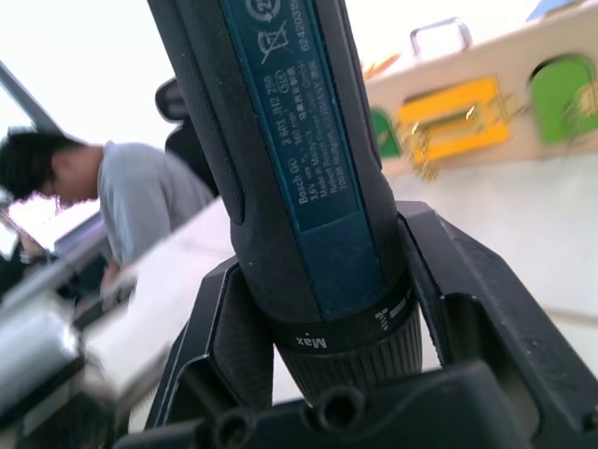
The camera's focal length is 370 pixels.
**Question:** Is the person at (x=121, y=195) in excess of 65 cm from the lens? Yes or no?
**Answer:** Yes

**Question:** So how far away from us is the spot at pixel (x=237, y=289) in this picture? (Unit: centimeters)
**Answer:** Around 7.7 cm

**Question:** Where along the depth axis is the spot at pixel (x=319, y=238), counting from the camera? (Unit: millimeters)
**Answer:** Around 67 mm

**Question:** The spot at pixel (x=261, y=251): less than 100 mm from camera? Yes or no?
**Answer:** Yes

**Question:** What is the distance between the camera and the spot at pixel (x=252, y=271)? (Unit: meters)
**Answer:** Around 0.074 m

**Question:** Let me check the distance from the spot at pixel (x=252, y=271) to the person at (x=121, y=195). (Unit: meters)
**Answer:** Around 0.966 m

